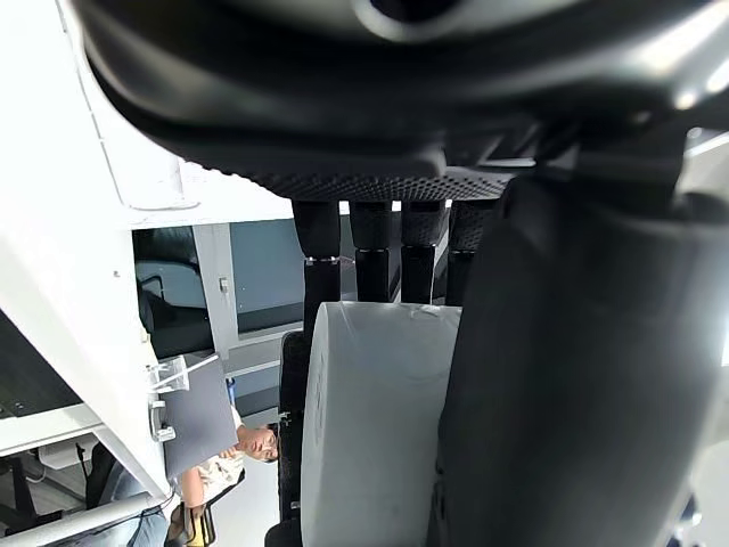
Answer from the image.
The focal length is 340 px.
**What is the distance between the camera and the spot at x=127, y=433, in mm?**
I'd estimate 653 mm.

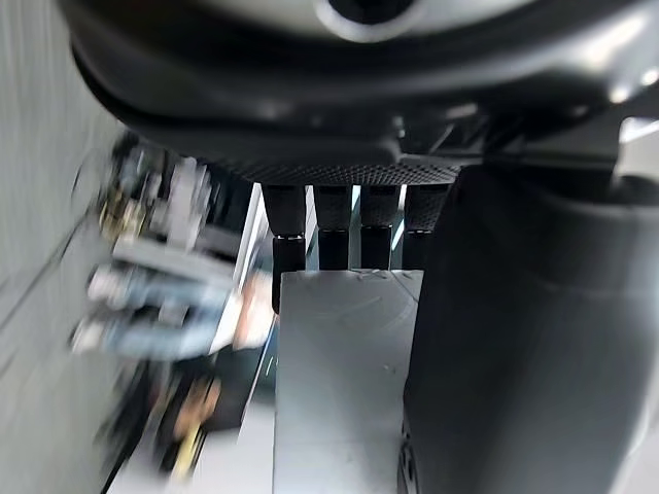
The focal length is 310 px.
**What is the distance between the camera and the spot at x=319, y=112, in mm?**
I'd estimate 48 mm.

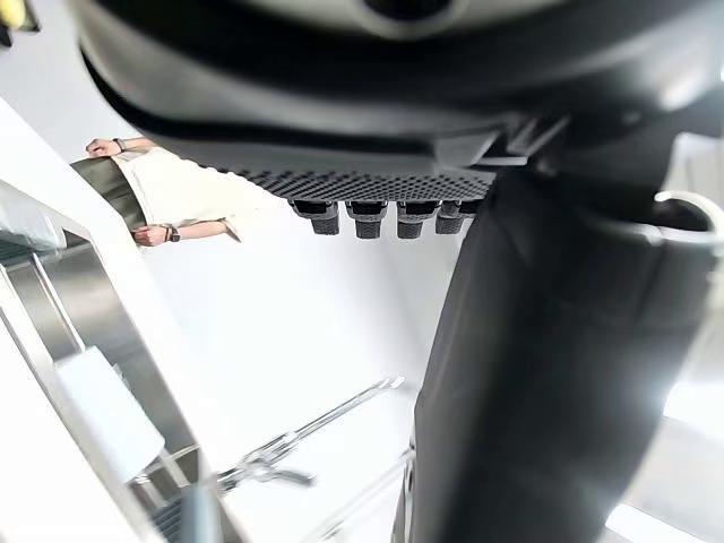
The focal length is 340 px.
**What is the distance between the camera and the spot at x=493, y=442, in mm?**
I'd estimate 55 mm.

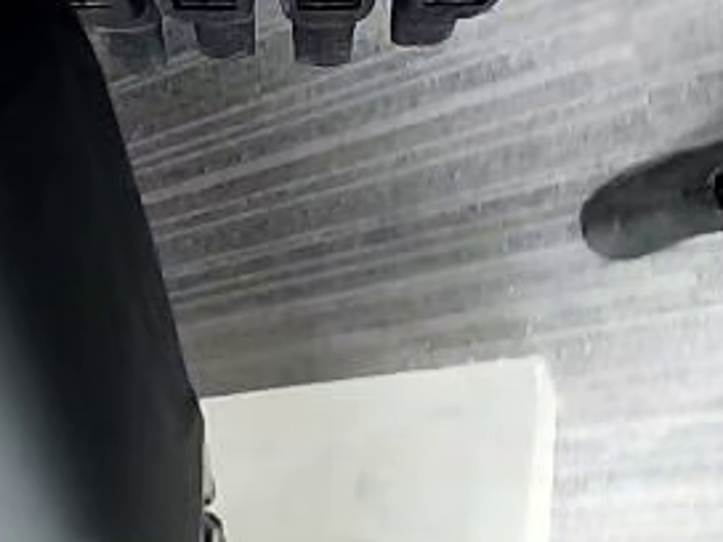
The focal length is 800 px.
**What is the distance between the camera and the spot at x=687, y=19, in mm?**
I'd estimate 596 mm.

